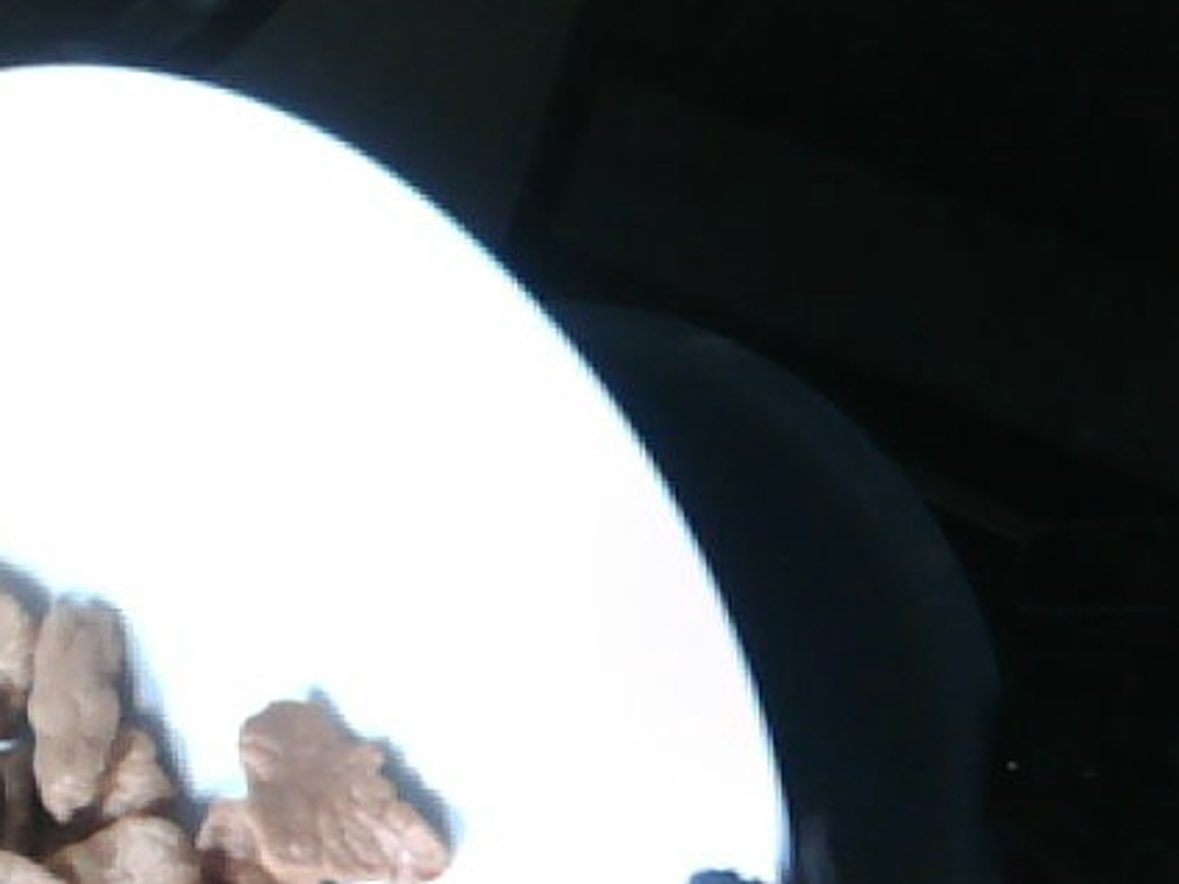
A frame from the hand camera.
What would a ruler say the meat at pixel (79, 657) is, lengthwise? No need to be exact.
3 cm
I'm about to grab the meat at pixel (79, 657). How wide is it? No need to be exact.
1 cm
